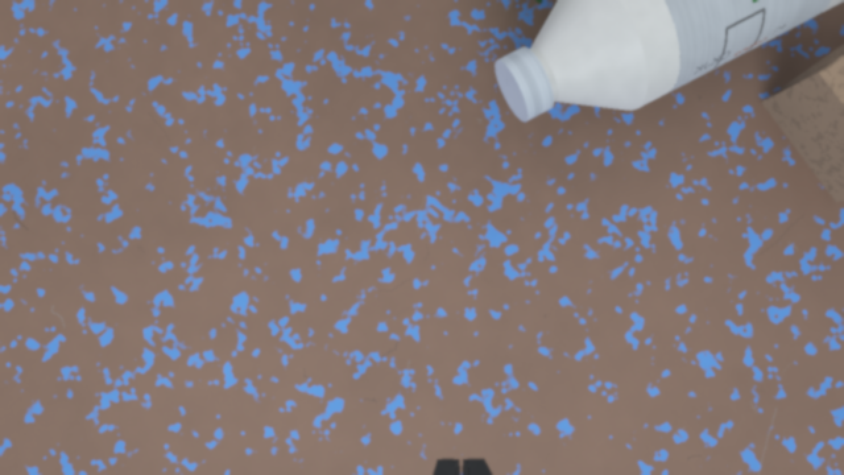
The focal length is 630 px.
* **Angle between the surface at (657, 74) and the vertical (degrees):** 37
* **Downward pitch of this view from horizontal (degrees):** 86
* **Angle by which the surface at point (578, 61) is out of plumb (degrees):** 54
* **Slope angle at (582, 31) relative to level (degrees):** 35
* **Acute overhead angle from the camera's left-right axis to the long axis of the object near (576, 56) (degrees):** 28
